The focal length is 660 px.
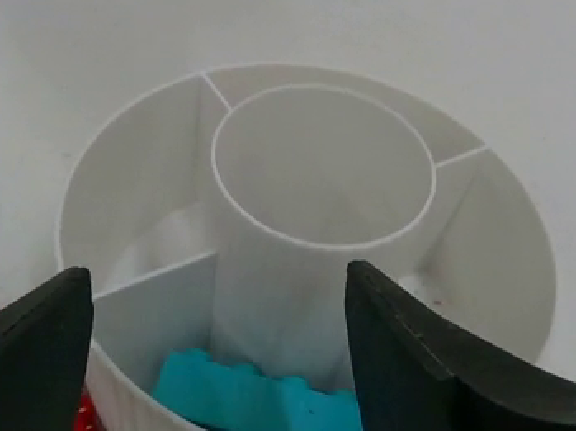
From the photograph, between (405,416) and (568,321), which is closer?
(405,416)

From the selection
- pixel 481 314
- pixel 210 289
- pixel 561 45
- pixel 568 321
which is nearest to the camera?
pixel 210 289

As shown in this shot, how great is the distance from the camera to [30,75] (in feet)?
1.197

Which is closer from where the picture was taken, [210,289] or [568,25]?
[210,289]

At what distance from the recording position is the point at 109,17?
0.411 meters

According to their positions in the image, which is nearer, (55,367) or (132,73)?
(55,367)

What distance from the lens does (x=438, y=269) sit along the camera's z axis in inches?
9.46

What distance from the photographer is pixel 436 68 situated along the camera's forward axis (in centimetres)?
41.8

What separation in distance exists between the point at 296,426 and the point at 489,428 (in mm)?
133

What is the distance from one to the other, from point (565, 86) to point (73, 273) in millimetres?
375

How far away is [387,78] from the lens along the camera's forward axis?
405 mm

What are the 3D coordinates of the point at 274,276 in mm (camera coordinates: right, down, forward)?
(-4, 16, 172)

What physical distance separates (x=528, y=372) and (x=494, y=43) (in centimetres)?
40.0

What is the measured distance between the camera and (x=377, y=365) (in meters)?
0.118

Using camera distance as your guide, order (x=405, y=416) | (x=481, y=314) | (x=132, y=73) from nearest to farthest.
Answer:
(x=405, y=416), (x=481, y=314), (x=132, y=73)

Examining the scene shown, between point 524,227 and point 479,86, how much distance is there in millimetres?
222

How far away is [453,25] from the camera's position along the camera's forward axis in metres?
0.455

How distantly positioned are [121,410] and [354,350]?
72 mm

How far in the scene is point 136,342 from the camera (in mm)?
188

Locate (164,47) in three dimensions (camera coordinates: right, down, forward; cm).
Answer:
(-7.7, -10.4, 39.7)

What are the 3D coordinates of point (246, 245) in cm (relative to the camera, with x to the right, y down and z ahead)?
(-1.1, 0.8, 17.0)

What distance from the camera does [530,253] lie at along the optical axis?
0.674ft

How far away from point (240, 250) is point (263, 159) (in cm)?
4.0
